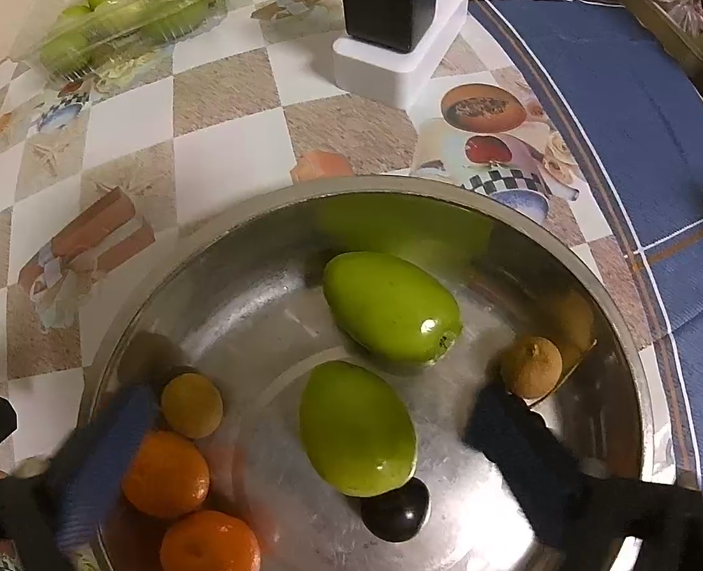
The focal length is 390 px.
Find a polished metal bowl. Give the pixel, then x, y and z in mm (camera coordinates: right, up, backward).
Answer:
(624, 365), at (111, -32, -128)

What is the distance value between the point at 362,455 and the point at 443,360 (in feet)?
0.20

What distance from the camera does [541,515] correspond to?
69 millimetres

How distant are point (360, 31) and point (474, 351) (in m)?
0.17

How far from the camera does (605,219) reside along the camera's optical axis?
17.9 cm

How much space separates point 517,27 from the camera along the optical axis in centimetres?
22.6

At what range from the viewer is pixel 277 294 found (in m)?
0.17

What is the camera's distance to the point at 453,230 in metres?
0.16

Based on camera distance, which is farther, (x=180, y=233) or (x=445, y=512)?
(x=180, y=233)

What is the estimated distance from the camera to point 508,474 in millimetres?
86

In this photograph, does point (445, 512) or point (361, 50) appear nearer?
point (445, 512)

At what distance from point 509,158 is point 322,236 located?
112 mm

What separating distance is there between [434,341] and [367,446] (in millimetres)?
44

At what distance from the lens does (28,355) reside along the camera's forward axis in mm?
165

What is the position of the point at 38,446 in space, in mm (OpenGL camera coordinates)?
(-168, -92, -150)

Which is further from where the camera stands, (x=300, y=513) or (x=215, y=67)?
(x=215, y=67)

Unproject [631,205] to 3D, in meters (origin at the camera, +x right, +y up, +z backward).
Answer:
(0.164, 0.044, -0.182)

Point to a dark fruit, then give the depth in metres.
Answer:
(394, 511), 0.126 metres

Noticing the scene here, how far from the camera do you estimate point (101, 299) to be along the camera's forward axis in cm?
17.4
